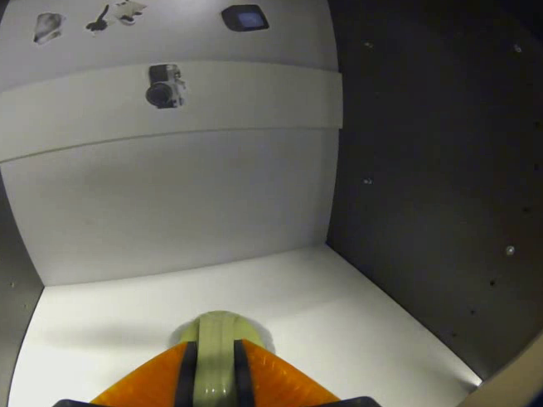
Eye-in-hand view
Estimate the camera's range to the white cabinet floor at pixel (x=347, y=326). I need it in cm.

22.6 centimeters.

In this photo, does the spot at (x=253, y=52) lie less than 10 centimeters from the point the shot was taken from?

No.

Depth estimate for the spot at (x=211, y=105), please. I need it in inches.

9.3 inches.

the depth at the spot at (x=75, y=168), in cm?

19.9 centimeters.

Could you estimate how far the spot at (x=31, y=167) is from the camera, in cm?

17.6 centimeters.

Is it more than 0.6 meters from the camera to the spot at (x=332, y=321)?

No.

